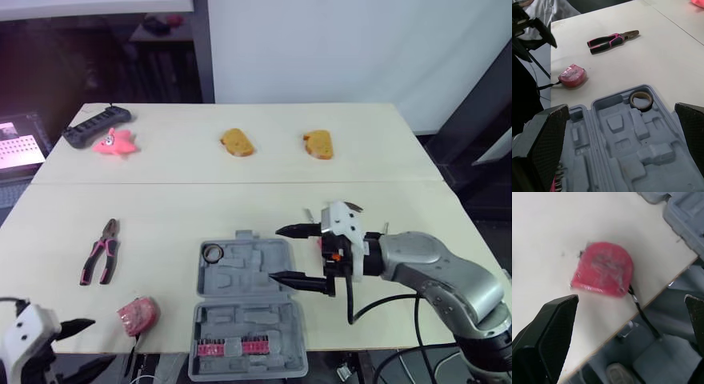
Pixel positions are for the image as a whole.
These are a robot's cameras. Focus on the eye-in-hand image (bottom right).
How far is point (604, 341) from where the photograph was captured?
163mm

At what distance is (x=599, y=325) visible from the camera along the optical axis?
0.17m

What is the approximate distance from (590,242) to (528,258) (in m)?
0.07

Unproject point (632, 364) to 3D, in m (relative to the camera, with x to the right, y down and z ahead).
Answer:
(0.122, 0.385, 0.775)

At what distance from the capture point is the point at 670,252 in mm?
193

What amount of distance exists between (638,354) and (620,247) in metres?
0.74

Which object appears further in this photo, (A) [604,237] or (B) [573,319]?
(A) [604,237]

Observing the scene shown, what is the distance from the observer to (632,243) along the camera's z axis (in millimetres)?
190

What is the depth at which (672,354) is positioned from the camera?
0.81m

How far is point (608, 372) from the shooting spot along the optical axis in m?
0.69

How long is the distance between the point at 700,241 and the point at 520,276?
0.679 ft

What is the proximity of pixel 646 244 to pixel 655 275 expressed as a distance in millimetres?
40

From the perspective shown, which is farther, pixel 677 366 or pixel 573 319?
pixel 677 366

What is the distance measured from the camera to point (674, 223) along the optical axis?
0.19 metres

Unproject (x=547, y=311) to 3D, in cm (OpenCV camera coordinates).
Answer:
(-2.7, 1.1, 7.2)

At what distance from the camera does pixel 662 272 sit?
0.614 feet

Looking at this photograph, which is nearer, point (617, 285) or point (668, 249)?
point (617, 285)
